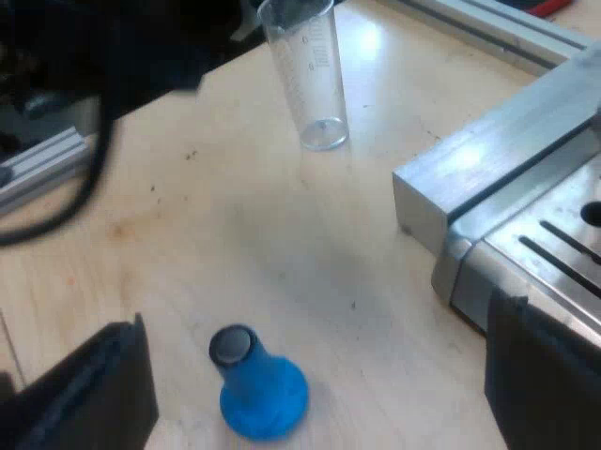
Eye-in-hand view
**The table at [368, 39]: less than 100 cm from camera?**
yes

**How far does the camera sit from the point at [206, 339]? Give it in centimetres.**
That's 36.7 cm.

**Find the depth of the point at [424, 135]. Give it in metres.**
It's 0.450 m away.

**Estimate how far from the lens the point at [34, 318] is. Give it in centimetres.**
40.7 cm.

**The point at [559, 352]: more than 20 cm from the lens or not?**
no

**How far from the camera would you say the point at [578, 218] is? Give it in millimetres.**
It's roughly 303 mm from the lens.

